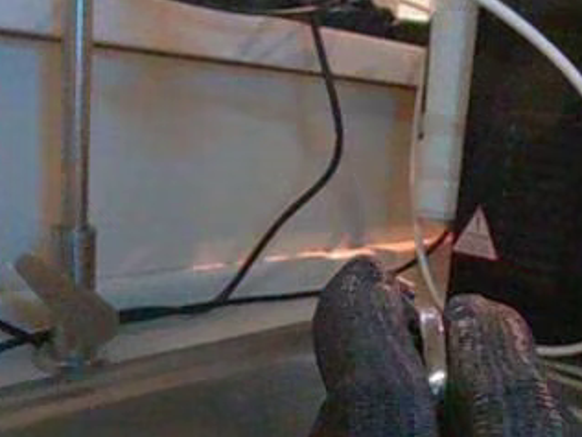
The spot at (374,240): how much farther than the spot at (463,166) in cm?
14.8 centimeters.
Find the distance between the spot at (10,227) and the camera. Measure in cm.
48.9 centimeters.
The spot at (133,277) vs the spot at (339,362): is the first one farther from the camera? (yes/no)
Yes.
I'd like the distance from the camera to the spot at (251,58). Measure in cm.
56.0 centimeters.
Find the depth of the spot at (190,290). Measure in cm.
58.6 centimeters.
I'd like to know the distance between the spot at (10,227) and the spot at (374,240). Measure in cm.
36.2 centimeters.
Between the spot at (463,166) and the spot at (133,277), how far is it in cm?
27.1 centimeters.
